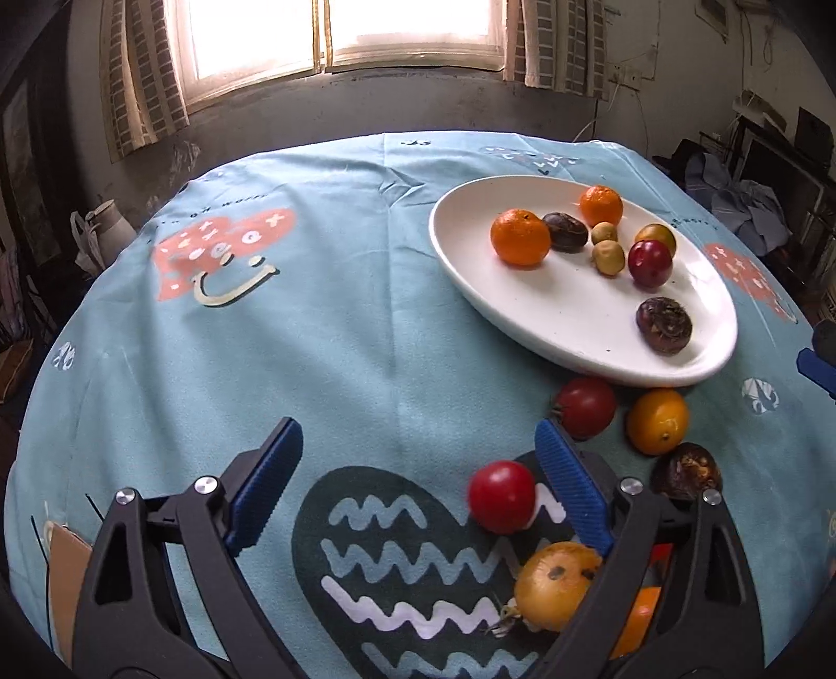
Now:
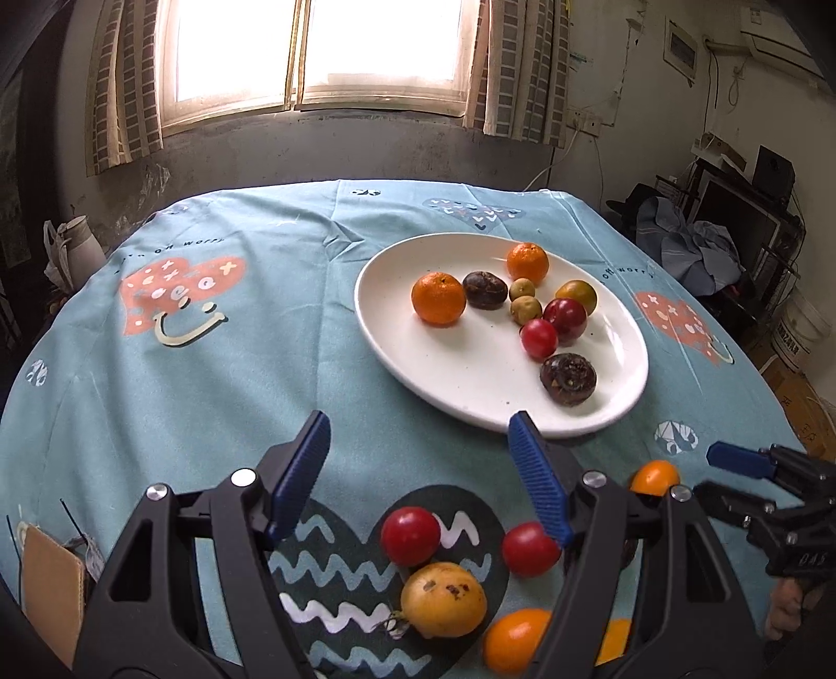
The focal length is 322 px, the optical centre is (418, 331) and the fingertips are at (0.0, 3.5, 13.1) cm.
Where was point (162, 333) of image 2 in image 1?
[202, 294]
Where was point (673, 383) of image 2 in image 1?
[752, 338]
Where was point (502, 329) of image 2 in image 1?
[588, 273]
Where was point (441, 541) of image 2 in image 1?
[550, 516]
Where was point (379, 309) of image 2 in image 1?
[457, 250]
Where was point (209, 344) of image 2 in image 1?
[260, 300]
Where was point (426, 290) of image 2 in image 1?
[509, 227]
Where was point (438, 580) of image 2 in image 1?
[566, 565]
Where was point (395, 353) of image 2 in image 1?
[484, 296]
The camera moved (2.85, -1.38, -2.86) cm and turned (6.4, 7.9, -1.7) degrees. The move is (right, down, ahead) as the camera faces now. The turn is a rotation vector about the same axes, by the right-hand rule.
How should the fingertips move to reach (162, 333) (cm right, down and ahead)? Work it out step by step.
In image 1: (202, 294)
Lens distortion: too large to triangulate
Estimated depth ~ 20.9 cm
Right of the camera ~ -21.7 cm
Down from the camera ~ 0.2 cm
Offset = (right, down, depth) - fingertips = (-21.7, 0.2, 20.9) - (0.0, 3.5, 13.1) = (-21.7, -3.3, 7.8) cm
Is that point where the fingertips would close? no
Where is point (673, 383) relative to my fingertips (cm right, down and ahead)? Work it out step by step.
In image 1: (752, 338)
Lens distortion: too large to triangulate
Estimated depth ~ 22.7 cm
Right of the camera ~ 23.8 cm
Down from the camera ~ 4.9 cm
Offset = (right, down, depth) - fingertips = (23.8, 4.9, 22.7) - (0.0, 3.5, 13.1) = (23.8, 1.4, 9.6) cm
Is that point where the fingertips would close? no
